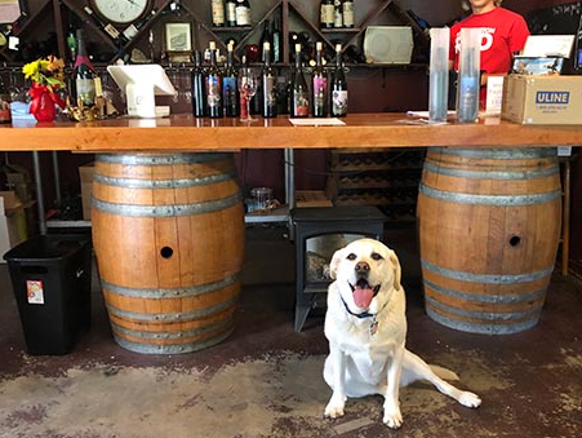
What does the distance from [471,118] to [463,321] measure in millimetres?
950

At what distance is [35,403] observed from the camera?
240 cm

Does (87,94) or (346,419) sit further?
(87,94)

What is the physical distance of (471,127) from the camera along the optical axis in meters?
2.60

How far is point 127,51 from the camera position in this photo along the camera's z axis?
4779 millimetres

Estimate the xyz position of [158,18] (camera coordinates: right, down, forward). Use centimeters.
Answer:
(-98, -148, 481)

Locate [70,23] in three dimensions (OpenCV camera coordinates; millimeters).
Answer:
(-1617, -1429, 4806)

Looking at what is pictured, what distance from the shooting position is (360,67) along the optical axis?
5105 mm

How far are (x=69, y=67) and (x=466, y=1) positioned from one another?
9.52ft

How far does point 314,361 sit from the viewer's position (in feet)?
8.90

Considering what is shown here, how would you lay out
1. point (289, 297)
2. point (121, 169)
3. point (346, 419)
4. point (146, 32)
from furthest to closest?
1. point (146, 32)
2. point (289, 297)
3. point (121, 169)
4. point (346, 419)

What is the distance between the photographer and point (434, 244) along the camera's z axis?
9.62 ft

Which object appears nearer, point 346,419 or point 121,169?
point 346,419

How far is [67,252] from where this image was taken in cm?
279

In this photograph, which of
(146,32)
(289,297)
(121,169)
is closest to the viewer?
(121,169)

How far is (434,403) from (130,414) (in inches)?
43.7

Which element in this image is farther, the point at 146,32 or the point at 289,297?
the point at 146,32

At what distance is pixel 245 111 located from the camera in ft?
9.77

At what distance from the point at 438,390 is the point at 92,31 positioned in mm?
3675

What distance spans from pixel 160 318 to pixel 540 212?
1.73 m

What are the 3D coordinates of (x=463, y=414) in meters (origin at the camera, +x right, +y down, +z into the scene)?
(0.62, 0.70, 2.24)

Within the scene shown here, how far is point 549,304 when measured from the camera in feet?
10.8

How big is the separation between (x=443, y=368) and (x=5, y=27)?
4004 millimetres
